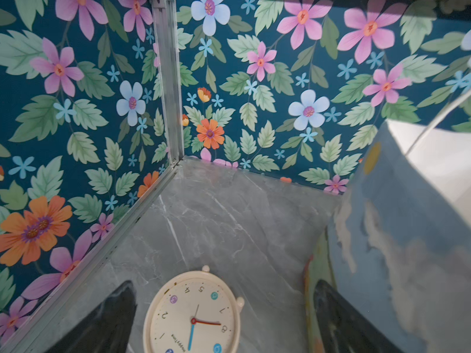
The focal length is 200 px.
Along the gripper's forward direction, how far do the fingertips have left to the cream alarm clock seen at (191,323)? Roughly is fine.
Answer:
4 in
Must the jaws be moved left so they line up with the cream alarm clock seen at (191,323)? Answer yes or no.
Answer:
yes
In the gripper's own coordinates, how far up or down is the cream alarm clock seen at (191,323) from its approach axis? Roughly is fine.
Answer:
down by 7 in
